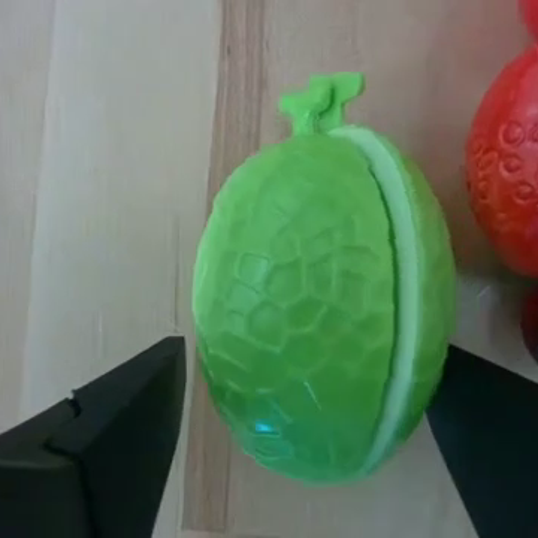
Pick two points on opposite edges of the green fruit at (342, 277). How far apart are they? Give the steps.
Physical size ≈ 4.7 cm
Edges: (193, 300), (451, 261)
Apparent size = √((451 − 193)² + (300 − 261)²) = 261 px
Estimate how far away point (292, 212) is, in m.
0.082
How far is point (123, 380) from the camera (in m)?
0.081
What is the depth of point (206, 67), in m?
0.125
